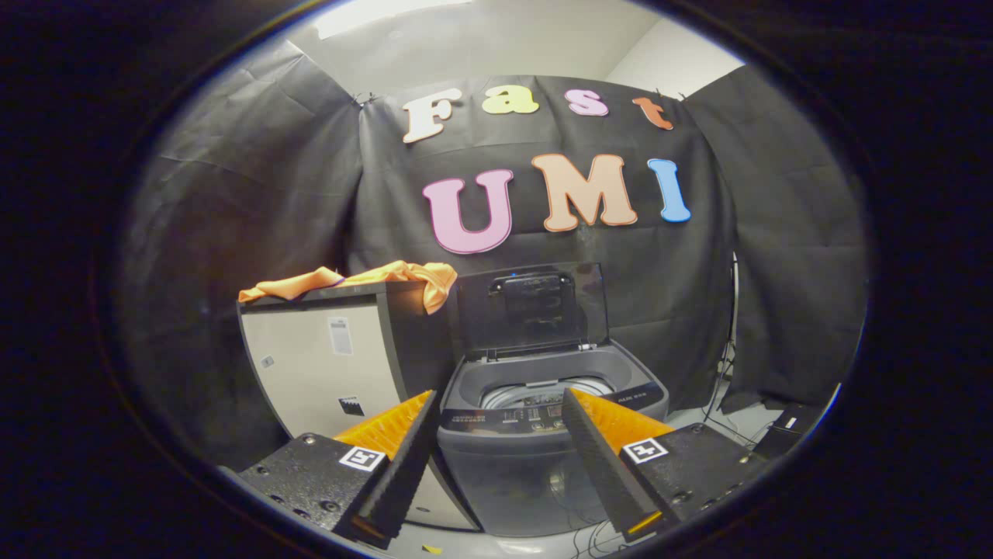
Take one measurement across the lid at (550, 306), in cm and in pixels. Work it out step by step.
Physical span ≈ 36.0 cm
Edge pixels: (458, 317), (604, 301)
Apparent span = √((604 − 458)² + (317 − 301)²) = 147 px
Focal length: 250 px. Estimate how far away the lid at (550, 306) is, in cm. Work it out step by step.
Distance from the camera = focal length × physical span / apparent span = 250 × 36.0 / 147 = 61.2 cm
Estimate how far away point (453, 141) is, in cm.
82.3
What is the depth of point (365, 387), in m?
0.296
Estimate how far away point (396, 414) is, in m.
0.108
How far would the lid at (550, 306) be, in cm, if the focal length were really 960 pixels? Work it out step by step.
Distance from the camera = focal length × physical span / apparent span = 960 × 36.0 / 147 = 235.1 cm
